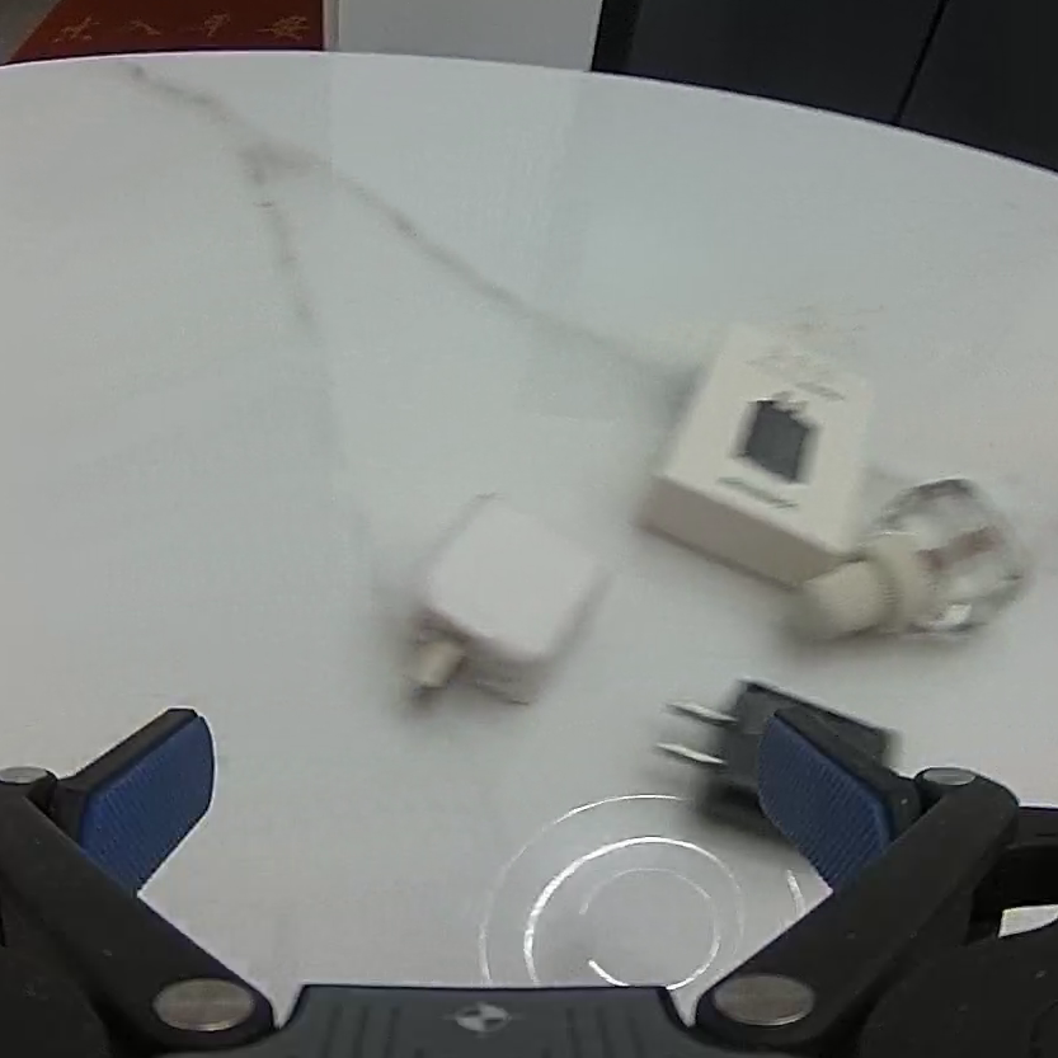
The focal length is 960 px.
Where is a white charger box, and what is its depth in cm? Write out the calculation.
Pixel: (757, 483)
Endpoints: (684, 418), (856, 494)
Span in the image = sqrt((856 - 684)^2 + (494 - 418)^2) = 188 px
Real span: about 5.5 cm
Distance from the camera = focal length * real span / span in the image = 960 * 5.5 / 188 = 28.1 cm
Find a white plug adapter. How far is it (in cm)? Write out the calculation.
Pixel: (509, 587)
Endpoints: (456, 674), (547, 526)
Span in the image = sqrt((547 - 456)^2 + (674 - 526)^2) = 174 px
Real span: about 4.5 cm
Distance from the camera = focal length * real span / span in the image = 960 * 4.5 / 174 = 24.8 cm
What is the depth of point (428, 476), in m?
0.286
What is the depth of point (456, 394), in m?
0.305
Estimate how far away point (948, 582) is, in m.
0.251
